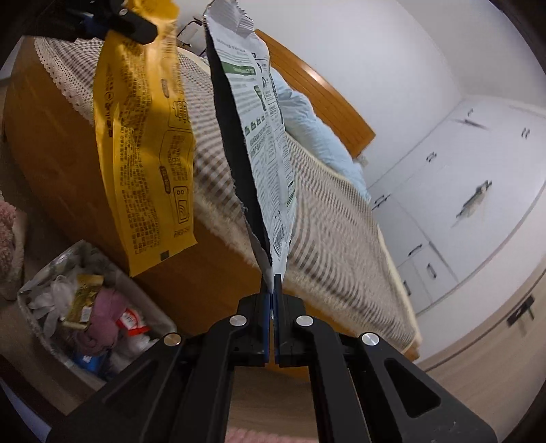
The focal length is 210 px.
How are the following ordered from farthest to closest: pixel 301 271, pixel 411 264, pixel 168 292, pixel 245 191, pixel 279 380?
pixel 411 264
pixel 279 380
pixel 168 292
pixel 301 271
pixel 245 191

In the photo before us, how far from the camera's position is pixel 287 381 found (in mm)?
598

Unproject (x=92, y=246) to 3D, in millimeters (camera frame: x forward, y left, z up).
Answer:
(286, 333, -39)

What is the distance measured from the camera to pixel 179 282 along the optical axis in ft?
1.088

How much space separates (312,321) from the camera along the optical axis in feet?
0.242

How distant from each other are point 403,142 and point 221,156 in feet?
8.185

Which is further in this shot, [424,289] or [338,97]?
[338,97]

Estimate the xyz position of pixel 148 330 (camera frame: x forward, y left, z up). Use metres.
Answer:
(0.304, 0.228, -0.193)

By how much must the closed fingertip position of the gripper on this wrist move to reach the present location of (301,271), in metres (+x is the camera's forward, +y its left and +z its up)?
(0.158, -0.041, -0.027)

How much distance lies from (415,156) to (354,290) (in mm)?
2273

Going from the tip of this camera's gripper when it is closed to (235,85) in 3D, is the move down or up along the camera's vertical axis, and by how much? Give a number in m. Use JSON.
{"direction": "up", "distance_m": 0.085}

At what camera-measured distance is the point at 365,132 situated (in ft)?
6.327

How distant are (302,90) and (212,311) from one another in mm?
2120

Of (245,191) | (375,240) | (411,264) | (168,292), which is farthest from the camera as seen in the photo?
(411,264)

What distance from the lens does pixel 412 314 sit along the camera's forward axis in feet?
1.798

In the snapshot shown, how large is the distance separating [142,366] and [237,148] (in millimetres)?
78

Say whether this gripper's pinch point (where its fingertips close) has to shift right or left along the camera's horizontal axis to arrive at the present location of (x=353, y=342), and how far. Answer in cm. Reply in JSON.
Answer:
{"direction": "right", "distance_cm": 3.0}

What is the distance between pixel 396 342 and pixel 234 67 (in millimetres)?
564

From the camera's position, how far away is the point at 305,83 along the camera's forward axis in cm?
174.4

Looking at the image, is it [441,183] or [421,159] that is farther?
[421,159]

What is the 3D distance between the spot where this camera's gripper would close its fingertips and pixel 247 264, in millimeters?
162

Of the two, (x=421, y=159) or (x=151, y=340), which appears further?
(x=421, y=159)

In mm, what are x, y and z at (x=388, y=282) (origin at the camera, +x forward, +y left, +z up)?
(516, -330, -160)

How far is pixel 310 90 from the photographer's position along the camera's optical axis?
177.2cm

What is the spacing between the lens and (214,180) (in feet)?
0.796

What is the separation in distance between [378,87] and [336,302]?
238.4 cm

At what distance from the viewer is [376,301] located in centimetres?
35.1
